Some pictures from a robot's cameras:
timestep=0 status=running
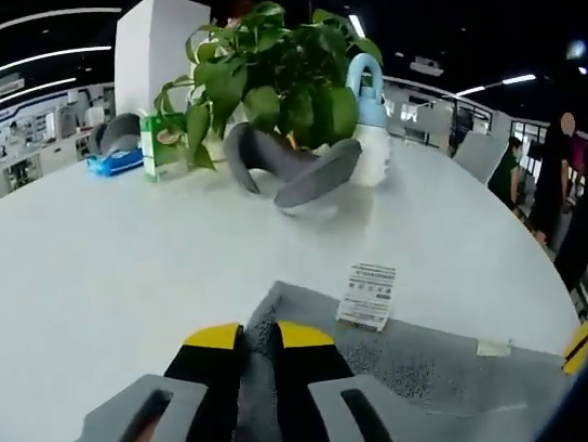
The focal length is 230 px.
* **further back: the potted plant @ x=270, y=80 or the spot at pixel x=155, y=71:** the spot at pixel x=155, y=71
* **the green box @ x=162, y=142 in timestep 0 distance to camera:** 29.1 centimetres
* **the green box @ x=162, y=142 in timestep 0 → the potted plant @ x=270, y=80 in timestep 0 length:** 18.4 centimetres
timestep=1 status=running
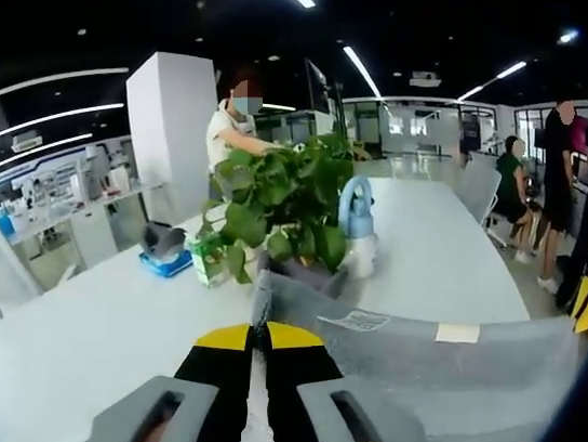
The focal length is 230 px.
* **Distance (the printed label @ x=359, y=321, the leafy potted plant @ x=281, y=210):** 29.2 centimetres
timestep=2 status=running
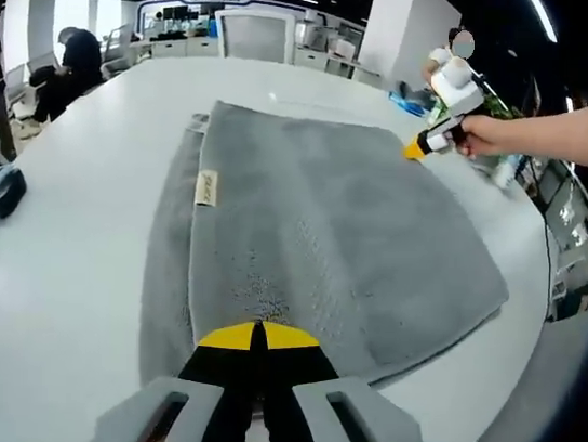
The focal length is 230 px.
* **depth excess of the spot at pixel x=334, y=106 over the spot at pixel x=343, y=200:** 26.0 centimetres
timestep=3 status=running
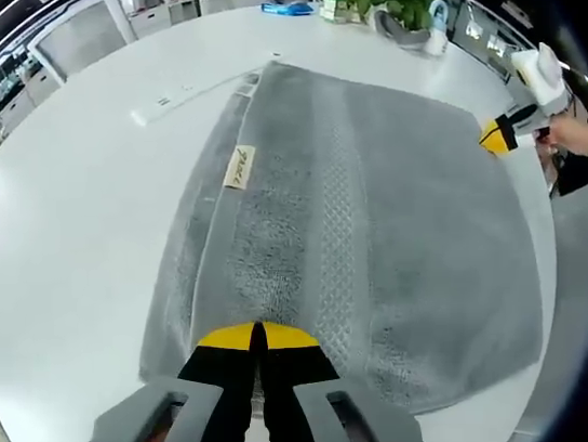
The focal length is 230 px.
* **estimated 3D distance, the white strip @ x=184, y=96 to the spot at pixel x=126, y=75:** 23.1 centimetres
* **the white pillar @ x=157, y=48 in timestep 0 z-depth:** 183.0 centimetres
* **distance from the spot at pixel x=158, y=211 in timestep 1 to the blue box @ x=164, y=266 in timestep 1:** 307.1 centimetres
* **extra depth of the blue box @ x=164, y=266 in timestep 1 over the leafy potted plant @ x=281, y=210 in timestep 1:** 10.9 centimetres
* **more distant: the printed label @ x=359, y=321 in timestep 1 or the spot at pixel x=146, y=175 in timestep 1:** the spot at pixel x=146, y=175 in timestep 1
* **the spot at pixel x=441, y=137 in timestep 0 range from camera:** 485.7 centimetres
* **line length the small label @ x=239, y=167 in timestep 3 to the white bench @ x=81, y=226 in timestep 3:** 15.6 centimetres
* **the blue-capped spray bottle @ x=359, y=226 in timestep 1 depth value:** 43.0 centimetres
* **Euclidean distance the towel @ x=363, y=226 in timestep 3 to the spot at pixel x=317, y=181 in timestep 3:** 4.6 centimetres
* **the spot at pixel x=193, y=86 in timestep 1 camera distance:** 267.5 centimetres
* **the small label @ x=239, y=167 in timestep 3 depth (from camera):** 16.7 centimetres
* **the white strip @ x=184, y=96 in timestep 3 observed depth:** 23.0 centimetres
